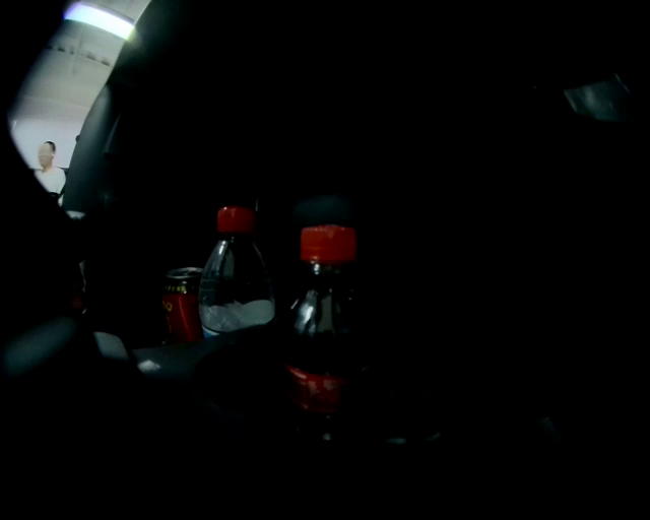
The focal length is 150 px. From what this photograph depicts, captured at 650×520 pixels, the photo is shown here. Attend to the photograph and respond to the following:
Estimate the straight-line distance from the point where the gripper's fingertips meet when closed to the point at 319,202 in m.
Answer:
0.223

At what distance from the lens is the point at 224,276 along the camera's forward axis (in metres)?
0.095

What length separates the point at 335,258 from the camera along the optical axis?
65mm

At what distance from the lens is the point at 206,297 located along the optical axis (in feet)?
0.305

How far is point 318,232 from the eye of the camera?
0.215ft

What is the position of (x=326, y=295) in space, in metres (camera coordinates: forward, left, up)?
(0.066, 0.000, -0.018)

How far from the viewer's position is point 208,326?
9.2 centimetres

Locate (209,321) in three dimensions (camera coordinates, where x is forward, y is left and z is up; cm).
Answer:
(9.2, 8.6, -5.0)

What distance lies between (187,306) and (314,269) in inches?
6.00

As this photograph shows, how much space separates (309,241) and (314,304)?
0.028m

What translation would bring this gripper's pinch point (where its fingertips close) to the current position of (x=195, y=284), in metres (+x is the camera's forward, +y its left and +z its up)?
(0.024, 0.129, 0.021)

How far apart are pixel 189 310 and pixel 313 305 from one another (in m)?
0.150

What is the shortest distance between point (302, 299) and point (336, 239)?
0.109 feet

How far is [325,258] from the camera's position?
6.5 cm

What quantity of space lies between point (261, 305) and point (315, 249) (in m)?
0.071

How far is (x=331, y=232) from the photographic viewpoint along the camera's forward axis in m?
0.070

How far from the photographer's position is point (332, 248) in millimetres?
65

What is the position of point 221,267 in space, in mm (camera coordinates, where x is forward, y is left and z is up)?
(96, 73, -9)

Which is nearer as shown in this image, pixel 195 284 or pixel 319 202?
pixel 195 284

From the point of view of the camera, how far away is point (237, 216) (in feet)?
0.322
